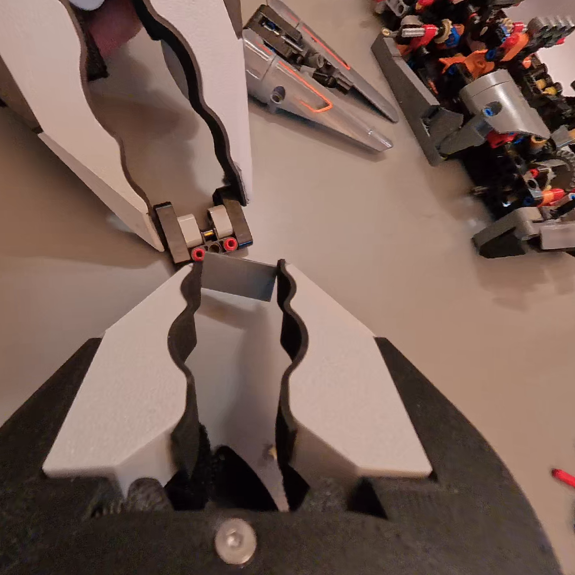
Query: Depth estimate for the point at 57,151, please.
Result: Somewhere near 11.8 cm.
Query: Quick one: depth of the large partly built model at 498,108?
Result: I'd estimate 21.0 cm.
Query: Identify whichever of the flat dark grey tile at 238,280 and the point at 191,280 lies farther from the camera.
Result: The flat dark grey tile at 238,280 is further.
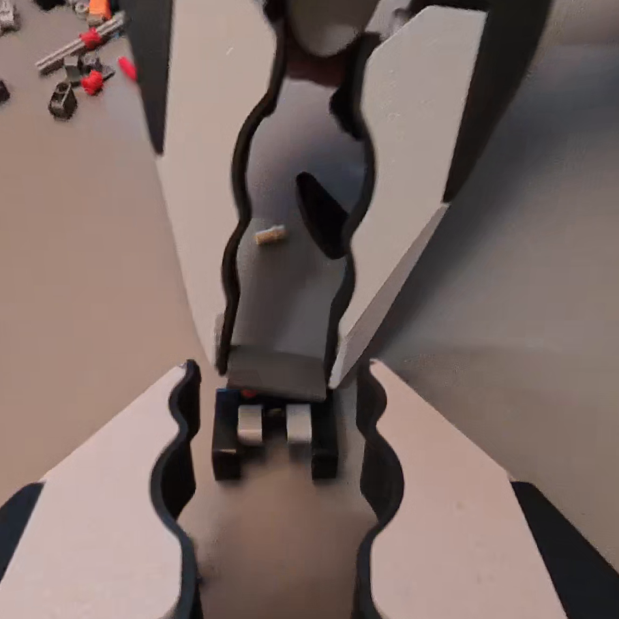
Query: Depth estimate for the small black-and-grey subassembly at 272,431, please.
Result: Somewhere near 18.3 cm.
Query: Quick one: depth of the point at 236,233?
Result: I'd estimate 15.8 cm.
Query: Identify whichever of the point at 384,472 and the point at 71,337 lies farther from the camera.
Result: The point at 71,337 is further.
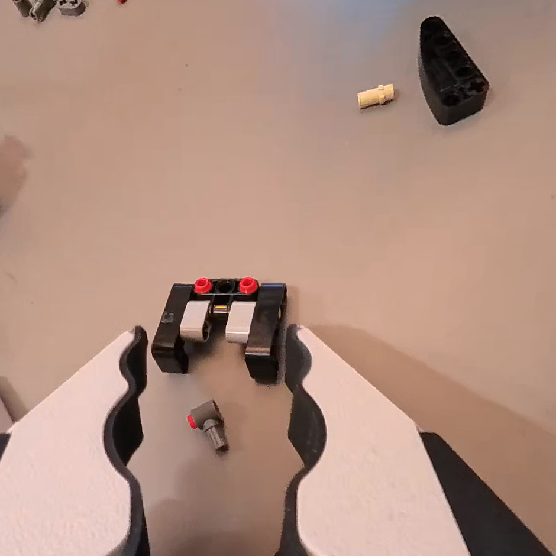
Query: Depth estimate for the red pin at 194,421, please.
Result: Somewhere near 14.3 cm.
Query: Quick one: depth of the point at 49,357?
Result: I'd estimate 17.2 cm.
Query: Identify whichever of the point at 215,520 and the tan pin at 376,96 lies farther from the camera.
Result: The tan pin at 376,96 is further.
